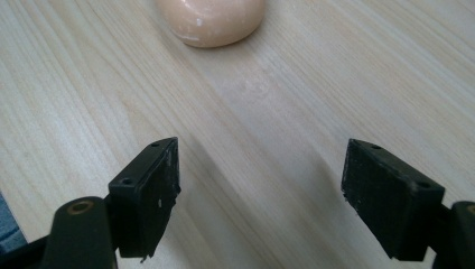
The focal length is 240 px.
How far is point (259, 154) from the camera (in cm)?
11.7
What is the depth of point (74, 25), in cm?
13.7
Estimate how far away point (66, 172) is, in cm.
11.5
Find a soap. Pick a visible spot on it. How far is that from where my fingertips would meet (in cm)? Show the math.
Where the fingertips would meet: at (256, 148), depth ≈ 11.2 cm
Soap: at (210, 24), depth ≈ 11.1 cm
Forward = object depth − fingertip depth = 11.1 − 11.2 = -0.1 cm
Right of the fingertips ≈ -2.1 cm
Down from the fingertips ≈ -5.7 cm
Total distance = √(forward² + right² + down²) = √((-0.1)² + (-2.1)² + (-5.7)²) = 6.1 cm
